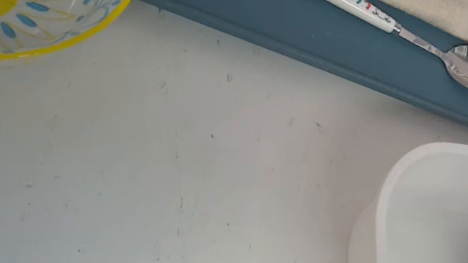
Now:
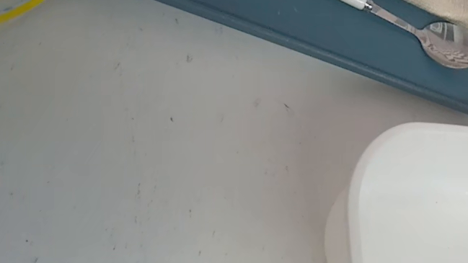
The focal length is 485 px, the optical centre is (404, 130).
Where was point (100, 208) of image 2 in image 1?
[146, 220]
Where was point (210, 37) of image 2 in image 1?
[248, 57]
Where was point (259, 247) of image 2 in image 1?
[291, 261]
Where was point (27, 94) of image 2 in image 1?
[82, 111]
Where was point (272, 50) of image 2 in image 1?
[305, 70]
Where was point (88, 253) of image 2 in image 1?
out of view
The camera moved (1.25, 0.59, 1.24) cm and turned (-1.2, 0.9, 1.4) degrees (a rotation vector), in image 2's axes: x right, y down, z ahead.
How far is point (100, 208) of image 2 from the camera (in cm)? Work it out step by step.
Same point in image 1: (146, 220)
Lens distortion: small, but non-square pixels can throw off triangulation
Depth ≈ 23.5 cm
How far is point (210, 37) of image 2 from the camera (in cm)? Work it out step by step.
Same point in image 1: (248, 57)
Lens distortion: small
Corrected for the turn = (248, 57) rotated by (1.2, -0.9, -1.4) degrees = (237, 50)
Shift in x = 237 − 210 = 27 px
Pixels from centre = 237 − 404 = -167 px
Depth = (focal length × move right − pixels from centre × move ahead) ÷ shift = (485 × 1.25 − (-167) × 1.24) ÷ 27 = (606.25 − (-207.08)) ÷ 27 = 813.33 ÷ 27 = 30.1 cm
